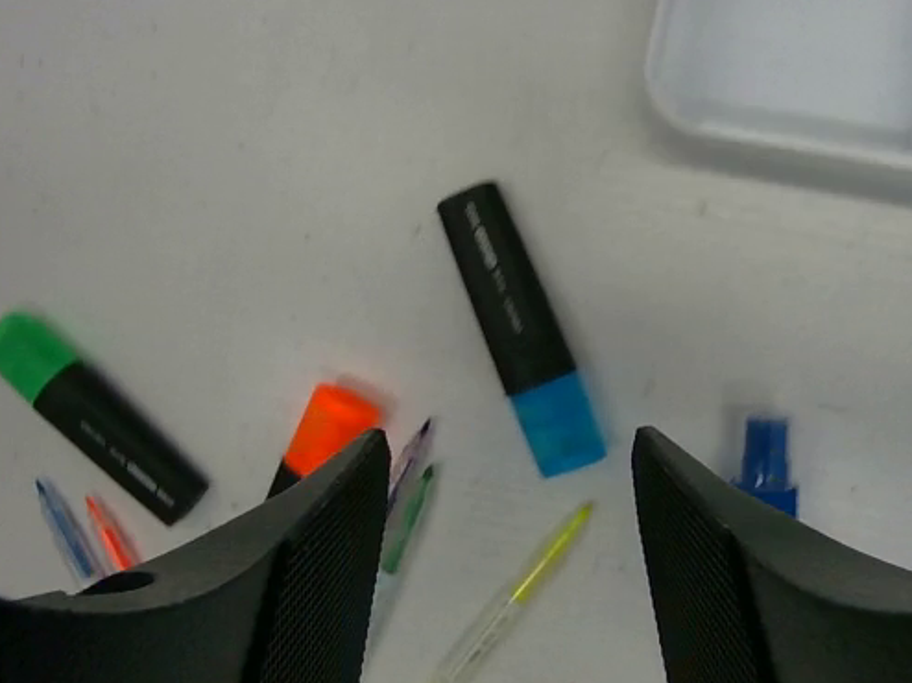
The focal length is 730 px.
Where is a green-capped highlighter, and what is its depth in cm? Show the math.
Pixel: (43, 366)
Edge pixels: (71, 439), (117, 392)
Size in the image = sqrt((117 - 71)^2 + (439 - 392)^2) = 66 px
Actual size ≈ 2.5 cm
Depth = focal length * actual size / size in the image = 730 * 2.5 / 66 = 27.7 cm
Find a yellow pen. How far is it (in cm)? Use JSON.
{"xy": [497, 619], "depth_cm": 27.6}
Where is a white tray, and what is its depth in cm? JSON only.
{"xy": [822, 19], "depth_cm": 23.7}
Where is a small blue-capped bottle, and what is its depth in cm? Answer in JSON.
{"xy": [765, 477], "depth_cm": 23.5}
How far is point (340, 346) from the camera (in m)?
0.276
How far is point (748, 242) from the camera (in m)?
0.249
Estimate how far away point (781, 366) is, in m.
0.251
